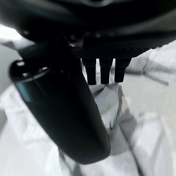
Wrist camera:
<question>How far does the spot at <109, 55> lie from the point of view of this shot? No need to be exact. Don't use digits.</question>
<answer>Three inches.</answer>
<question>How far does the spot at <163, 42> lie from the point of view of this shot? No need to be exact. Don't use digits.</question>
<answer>Two inches.</answer>
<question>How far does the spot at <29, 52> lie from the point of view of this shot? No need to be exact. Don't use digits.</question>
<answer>Two inches.</answer>
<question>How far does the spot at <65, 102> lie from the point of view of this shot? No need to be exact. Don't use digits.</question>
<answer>Two inches.</answer>
